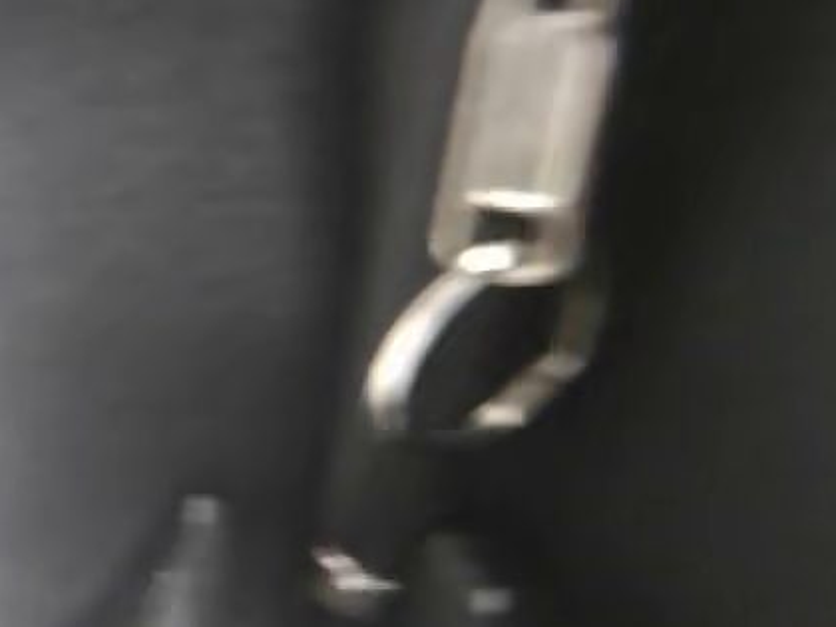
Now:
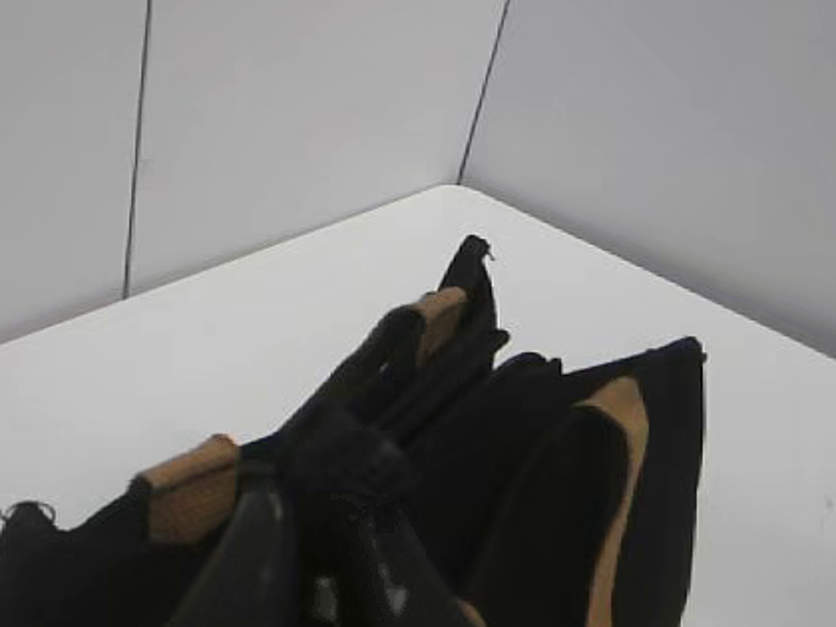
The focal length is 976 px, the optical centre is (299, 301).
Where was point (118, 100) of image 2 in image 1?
out of view
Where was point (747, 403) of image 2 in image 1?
out of view
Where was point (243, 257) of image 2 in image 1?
out of view
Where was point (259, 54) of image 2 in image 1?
out of view
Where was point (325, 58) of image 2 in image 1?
out of view
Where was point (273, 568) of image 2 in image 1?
on the gripper
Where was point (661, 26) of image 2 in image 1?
out of view
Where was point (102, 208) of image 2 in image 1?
out of view
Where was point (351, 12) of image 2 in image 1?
out of view
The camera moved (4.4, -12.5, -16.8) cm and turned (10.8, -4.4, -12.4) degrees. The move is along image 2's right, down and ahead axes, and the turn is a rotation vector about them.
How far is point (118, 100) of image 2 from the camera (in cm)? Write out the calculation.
Same point in image 1: out of view, so can't triangulate
Estimated depth ≈ 57.2 cm
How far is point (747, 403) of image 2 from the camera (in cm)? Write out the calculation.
Same point in image 1: out of view, so can't triangulate
Estimated depth ≈ 62.1 cm
